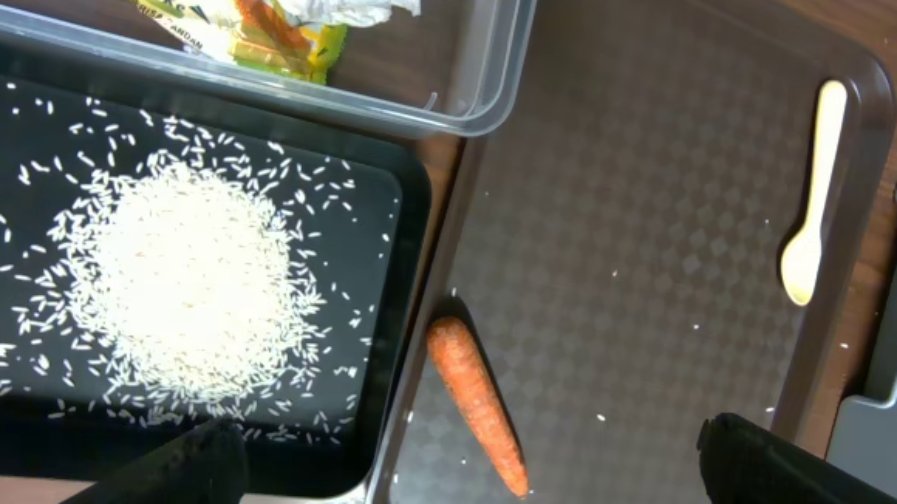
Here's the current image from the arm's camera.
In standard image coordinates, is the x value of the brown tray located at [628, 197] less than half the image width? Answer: No
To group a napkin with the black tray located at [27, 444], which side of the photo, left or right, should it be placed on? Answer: Left
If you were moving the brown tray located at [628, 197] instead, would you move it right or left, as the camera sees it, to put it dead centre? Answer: Left
